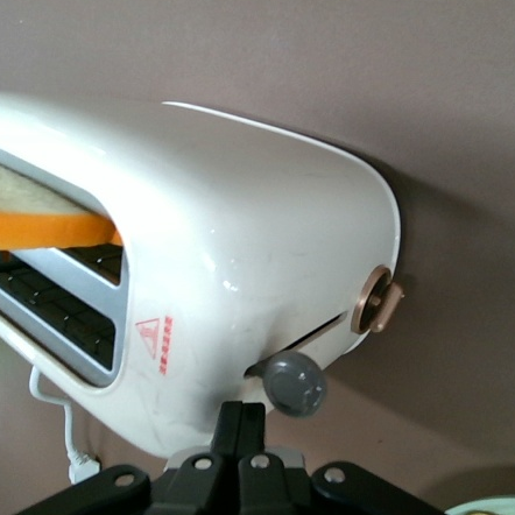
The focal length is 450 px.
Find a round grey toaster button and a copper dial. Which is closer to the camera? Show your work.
Round grey toaster button: at (294, 383), depth ≈ 15.4 cm
Copper dial: at (376, 300), depth ≈ 24.3 cm
Compare the depths: 15.4 < 24.3
Answer: round grey toaster button
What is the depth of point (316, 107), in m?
0.291
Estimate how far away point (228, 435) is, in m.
0.128
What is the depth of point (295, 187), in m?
0.190
